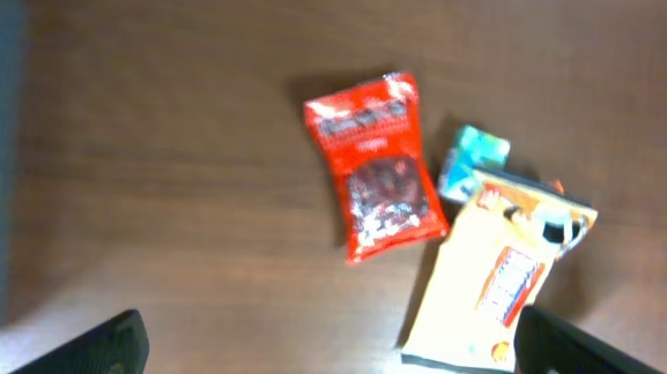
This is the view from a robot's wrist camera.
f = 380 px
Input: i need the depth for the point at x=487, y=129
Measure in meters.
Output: 0.416 meters
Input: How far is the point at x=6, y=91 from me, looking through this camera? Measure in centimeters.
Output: 30.9 centimeters
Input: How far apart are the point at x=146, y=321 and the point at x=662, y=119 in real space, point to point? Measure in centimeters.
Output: 63.3 centimeters
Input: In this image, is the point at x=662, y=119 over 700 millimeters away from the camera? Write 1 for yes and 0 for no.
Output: 0
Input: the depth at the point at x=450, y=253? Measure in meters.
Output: 0.386 meters
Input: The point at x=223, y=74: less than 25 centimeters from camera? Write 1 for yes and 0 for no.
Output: 0
